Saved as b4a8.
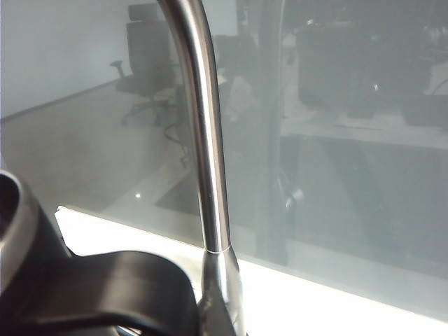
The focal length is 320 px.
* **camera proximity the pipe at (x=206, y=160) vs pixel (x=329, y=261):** The pipe at (x=206, y=160)
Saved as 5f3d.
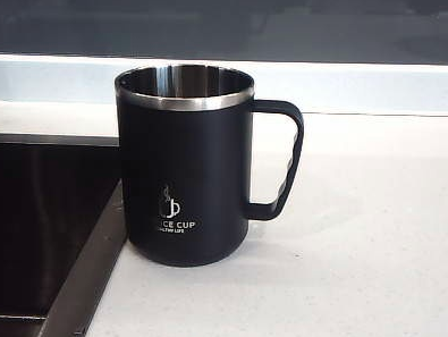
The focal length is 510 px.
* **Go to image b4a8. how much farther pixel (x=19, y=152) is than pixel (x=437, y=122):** 27.0 cm
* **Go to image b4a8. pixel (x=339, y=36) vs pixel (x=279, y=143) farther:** Pixel (x=279, y=143)
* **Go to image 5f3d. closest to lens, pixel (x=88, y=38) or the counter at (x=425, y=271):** The counter at (x=425, y=271)
